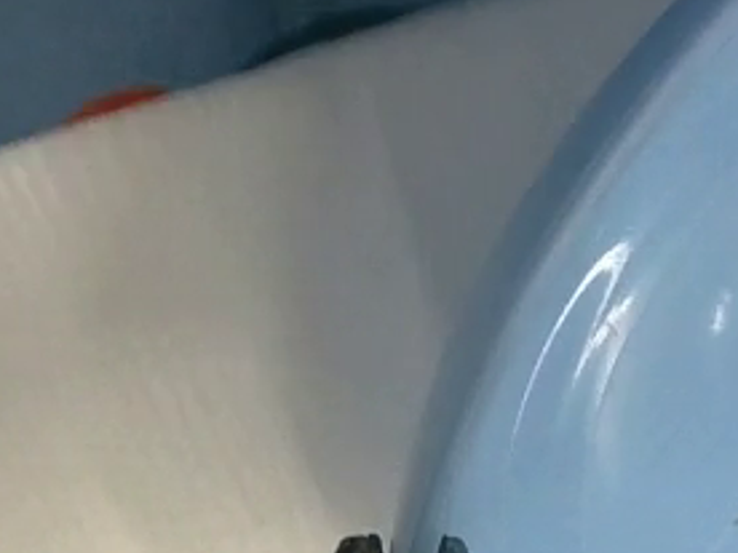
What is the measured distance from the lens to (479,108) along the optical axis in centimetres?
17.7

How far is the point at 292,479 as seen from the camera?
19.3 cm

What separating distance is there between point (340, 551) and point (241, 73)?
0.245ft

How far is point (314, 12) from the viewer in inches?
6.36

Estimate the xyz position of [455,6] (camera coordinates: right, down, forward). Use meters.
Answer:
(0.014, -0.041, 0.170)

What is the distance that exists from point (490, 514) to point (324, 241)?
5.6cm

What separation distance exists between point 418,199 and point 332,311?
2.4 centimetres

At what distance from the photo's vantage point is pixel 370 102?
17.1 centimetres

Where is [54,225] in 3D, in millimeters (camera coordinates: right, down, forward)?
(-48, -7, 163)

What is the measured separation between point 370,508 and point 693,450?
0.218 ft

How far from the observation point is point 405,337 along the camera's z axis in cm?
18.9

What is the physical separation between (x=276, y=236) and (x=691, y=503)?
0.081 m

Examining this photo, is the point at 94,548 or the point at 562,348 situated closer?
the point at 562,348

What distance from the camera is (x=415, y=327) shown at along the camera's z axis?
7.44 inches

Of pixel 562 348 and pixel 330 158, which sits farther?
pixel 330 158

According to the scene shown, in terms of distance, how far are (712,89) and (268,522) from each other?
0.112m

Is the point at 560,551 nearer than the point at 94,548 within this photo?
Yes

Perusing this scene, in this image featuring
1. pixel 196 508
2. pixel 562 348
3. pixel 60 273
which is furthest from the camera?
pixel 196 508

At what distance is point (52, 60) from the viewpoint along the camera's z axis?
15.4 cm

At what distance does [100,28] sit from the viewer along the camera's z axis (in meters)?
0.154

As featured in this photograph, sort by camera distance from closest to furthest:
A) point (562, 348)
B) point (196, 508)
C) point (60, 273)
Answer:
point (562, 348) < point (60, 273) < point (196, 508)

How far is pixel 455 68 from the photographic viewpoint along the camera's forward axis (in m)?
0.173

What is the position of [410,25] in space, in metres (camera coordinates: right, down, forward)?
(0.007, -0.038, 0.168)
